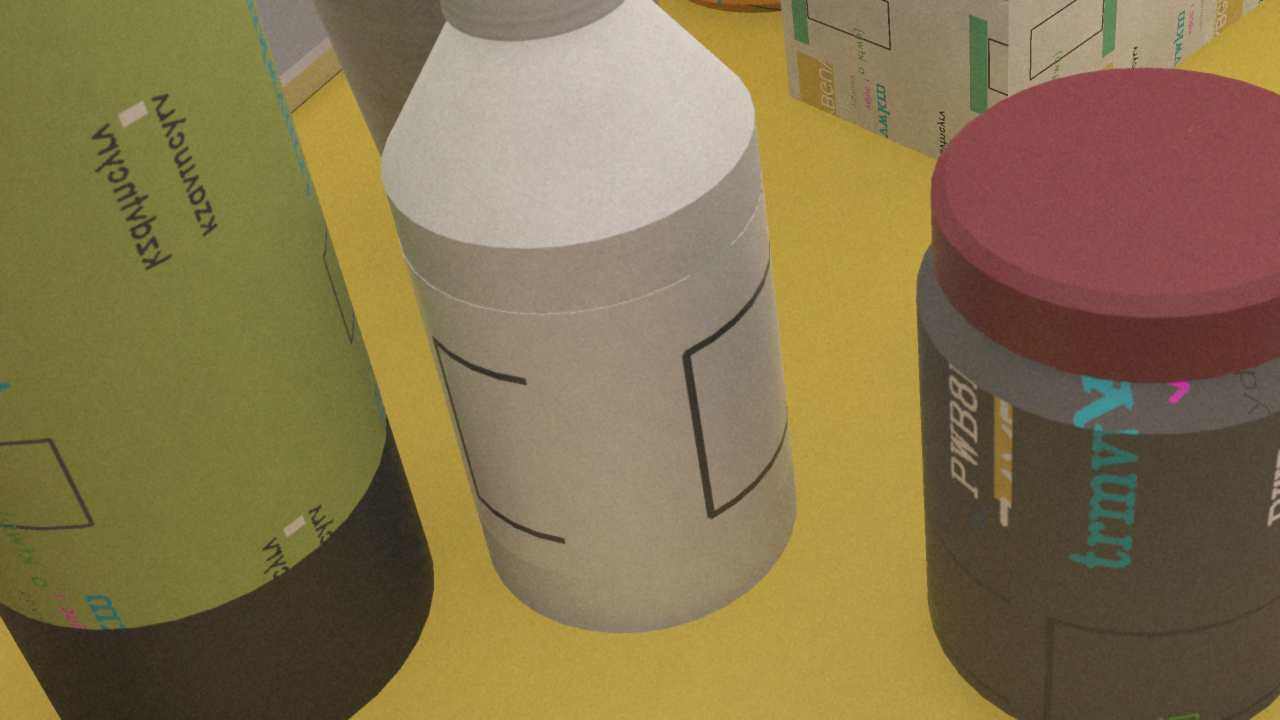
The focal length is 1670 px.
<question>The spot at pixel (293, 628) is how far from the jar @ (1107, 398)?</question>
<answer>14.0 cm.</answer>
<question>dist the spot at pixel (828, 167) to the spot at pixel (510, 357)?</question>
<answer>16.6 cm.</answer>
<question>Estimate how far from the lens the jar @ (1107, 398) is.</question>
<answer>22.3 cm.</answer>
